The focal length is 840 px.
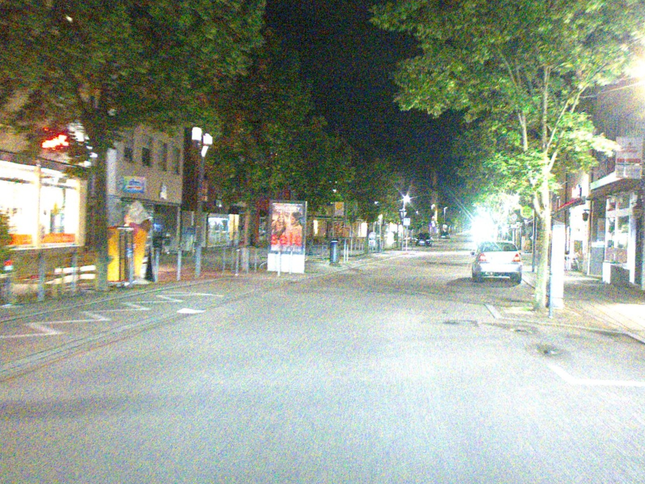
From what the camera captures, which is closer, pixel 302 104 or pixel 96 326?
pixel 96 326

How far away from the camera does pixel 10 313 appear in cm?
1425

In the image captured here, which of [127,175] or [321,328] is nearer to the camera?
[321,328]

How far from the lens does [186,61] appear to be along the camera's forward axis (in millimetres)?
17853

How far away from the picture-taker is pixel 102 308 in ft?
52.5

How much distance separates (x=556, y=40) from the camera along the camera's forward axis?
16.7 metres

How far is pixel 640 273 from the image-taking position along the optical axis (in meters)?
27.7

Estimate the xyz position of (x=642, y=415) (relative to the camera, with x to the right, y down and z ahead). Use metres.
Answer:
(2.89, 1.49, 7.40)

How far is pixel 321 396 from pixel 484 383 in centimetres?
197

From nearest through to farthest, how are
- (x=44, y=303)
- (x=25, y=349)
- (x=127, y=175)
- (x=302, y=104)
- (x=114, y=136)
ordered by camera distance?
1. (x=25, y=349)
2. (x=44, y=303)
3. (x=114, y=136)
4. (x=302, y=104)
5. (x=127, y=175)

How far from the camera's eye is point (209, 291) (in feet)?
69.3

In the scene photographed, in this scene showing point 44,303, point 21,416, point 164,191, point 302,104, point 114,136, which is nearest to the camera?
point 21,416

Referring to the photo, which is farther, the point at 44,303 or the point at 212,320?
the point at 44,303

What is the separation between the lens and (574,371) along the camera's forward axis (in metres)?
9.88

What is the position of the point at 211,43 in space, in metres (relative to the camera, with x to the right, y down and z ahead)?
(-2.23, -3.80, 16.87)

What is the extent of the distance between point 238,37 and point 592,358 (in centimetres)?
1072

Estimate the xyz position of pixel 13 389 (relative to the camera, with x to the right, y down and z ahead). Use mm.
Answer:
(-2899, 1320, 8042)

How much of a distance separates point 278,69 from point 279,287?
9956mm

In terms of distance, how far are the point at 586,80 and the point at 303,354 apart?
887cm

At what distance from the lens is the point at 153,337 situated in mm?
12036

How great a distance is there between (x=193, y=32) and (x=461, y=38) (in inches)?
204

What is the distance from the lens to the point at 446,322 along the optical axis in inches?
601

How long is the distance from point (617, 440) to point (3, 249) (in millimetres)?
11996
